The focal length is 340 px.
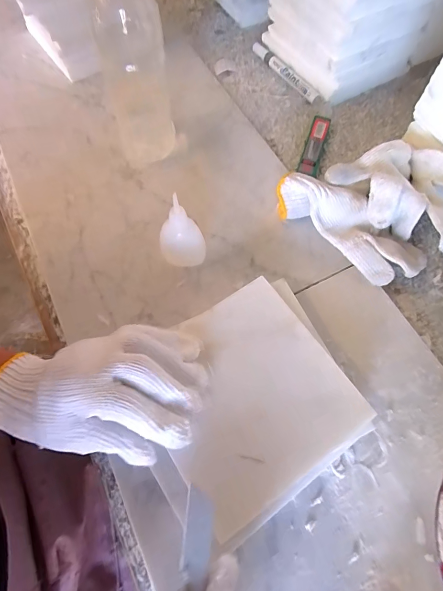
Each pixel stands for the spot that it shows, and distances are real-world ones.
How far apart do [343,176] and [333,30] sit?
18.9cm

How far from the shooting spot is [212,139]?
442 mm

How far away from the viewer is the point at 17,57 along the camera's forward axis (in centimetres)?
51.7

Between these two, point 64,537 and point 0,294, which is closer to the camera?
point 64,537

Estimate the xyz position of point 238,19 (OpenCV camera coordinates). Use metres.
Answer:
(0.026, -0.441, 0.549)

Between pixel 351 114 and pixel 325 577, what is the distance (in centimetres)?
52.0

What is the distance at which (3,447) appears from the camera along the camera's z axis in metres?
0.323

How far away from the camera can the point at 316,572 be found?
0.259 meters

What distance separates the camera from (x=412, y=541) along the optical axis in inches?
10.47

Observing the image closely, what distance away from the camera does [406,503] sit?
0.277 m

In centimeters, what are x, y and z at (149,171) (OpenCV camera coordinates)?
(-8.7, -15.0, 41.5)

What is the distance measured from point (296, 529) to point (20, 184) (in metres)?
0.446

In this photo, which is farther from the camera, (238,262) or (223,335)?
(238,262)

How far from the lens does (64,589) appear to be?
30.6 centimetres

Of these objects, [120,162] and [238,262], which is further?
[120,162]

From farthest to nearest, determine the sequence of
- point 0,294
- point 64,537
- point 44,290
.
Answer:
point 0,294 > point 44,290 > point 64,537

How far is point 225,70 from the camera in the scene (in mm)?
503

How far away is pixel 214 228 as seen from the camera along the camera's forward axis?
387 millimetres

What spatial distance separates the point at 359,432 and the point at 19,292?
1276 millimetres

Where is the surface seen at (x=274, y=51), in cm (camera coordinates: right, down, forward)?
(7.9, -36.2, 51.1)

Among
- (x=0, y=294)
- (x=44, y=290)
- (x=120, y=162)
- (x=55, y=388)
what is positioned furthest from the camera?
(x=0, y=294)

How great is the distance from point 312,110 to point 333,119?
32 millimetres

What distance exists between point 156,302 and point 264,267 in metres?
0.119
